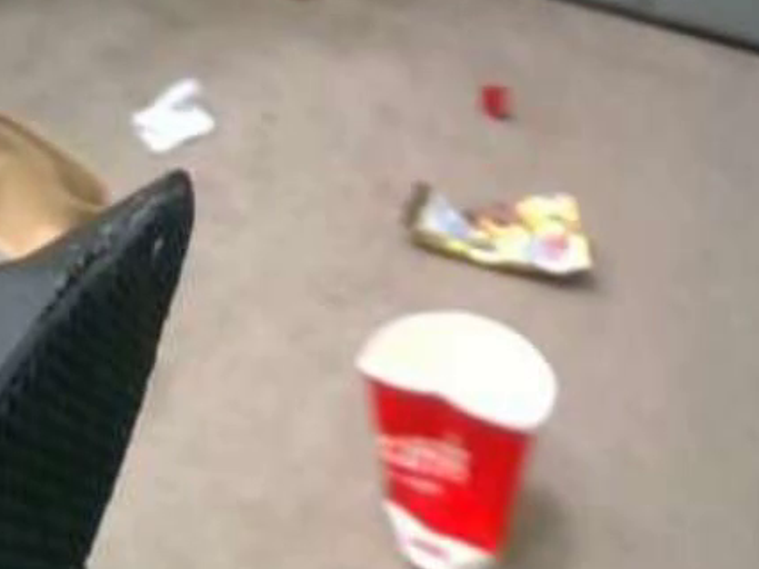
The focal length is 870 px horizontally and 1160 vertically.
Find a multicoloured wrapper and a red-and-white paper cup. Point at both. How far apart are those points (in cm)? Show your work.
Multicoloured wrapper: pixel (534, 237), depth ≈ 93.1 cm
Red-and-white paper cup: pixel (463, 393), depth ≈ 56.2 cm
Gap in the image plane ≈ 8.4 cm
Depth gap = 93.1 - 56.2 = 36.9 cm
Distance = √(gap in the image plane² + depth gap²) = √(8.4² + 36.9²) = 37.8 cm
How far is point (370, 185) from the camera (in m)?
0.983
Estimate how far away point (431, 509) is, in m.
0.550
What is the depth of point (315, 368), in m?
0.716
